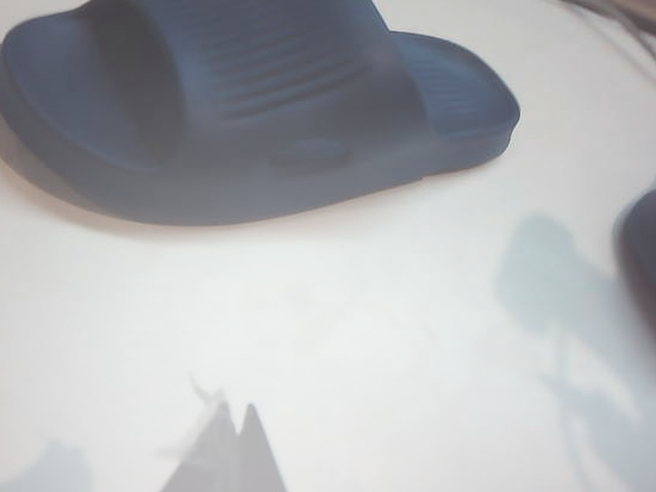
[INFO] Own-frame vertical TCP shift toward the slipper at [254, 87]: up
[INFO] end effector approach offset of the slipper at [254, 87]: 13.3 cm
